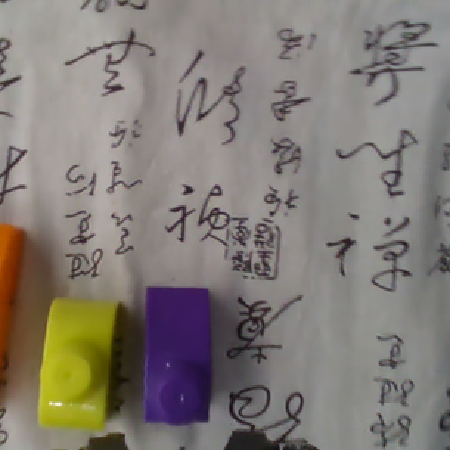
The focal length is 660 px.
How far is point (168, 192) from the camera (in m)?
0.345
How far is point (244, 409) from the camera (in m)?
0.344
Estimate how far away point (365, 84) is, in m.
0.350
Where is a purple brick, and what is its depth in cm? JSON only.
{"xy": [179, 354], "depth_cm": 30.6}
